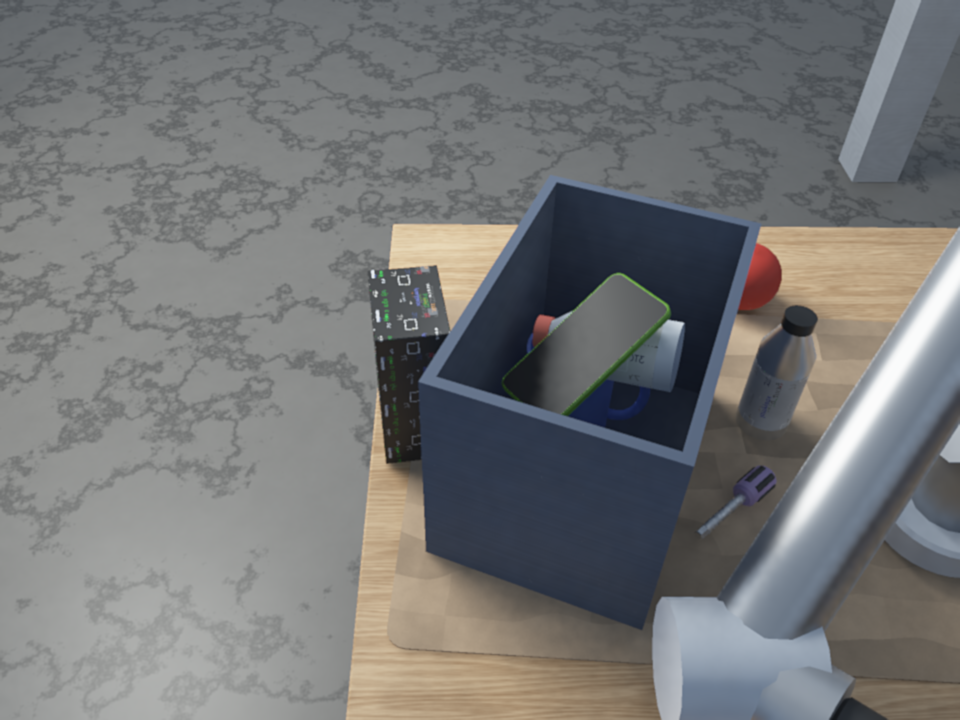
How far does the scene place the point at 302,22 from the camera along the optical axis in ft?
10.57

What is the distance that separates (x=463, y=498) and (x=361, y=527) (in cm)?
95.8

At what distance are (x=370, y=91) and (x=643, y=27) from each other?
1146mm

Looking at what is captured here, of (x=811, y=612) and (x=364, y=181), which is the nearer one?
(x=811, y=612)

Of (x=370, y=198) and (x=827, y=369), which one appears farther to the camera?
(x=370, y=198)

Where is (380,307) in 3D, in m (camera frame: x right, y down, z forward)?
(-0.088, -0.046, 0.747)

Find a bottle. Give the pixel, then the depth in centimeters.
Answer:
(778,375), 80.4 centimeters

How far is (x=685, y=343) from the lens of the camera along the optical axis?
34.21 inches

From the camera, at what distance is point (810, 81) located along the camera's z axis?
2.96 metres

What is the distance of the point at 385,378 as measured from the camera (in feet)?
2.46

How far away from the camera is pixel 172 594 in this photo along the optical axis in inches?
58.55

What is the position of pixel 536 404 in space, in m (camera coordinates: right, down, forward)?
(0.047, 0.037, 0.699)

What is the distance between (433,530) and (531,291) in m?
0.25

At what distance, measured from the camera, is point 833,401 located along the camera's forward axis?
90.7 cm

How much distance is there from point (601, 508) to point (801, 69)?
9.400 ft

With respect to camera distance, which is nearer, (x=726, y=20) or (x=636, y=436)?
(x=636, y=436)

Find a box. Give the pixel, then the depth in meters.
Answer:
(405, 349), 0.729 meters

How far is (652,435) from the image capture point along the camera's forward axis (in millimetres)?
863

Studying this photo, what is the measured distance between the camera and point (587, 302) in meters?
0.73
